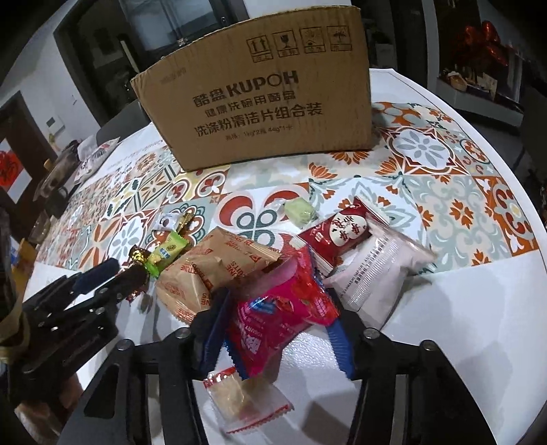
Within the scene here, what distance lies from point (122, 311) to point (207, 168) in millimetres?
195

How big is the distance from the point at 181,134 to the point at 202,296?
0.19 metres

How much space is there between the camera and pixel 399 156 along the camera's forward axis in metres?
0.18

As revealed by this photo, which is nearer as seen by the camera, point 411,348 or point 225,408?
point 411,348

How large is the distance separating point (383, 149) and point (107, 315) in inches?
10.79

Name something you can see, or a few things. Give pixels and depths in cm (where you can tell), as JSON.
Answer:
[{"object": "small pale green sweet", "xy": [301, 212], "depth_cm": 15.7}, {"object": "red-pink snack pack", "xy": [280, 308], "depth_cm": 10.1}, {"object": "clear-wrapped biscuit", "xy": [239, 401]}, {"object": "red pack", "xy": [338, 233], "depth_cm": 12.8}, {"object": "white pack", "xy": [379, 270], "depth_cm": 10.1}]

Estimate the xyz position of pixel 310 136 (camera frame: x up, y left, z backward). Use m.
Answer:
(0.099, -0.034, -0.191)

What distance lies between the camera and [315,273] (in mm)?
111

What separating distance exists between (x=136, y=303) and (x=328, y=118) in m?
0.25

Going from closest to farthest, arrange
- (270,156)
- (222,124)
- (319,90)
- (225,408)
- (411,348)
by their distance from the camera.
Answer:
1. (411,348)
2. (225,408)
3. (319,90)
4. (222,124)
5. (270,156)

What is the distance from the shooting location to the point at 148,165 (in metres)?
0.33

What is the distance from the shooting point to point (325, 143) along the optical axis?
0.20m

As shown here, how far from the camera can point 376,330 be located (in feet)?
0.25

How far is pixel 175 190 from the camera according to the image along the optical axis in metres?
0.24

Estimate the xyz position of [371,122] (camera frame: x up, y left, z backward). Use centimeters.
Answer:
(10.8, -9.0, -16.7)

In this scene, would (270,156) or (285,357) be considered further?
(270,156)

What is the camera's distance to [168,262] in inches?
6.61

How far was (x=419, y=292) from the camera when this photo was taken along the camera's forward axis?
0.361 ft
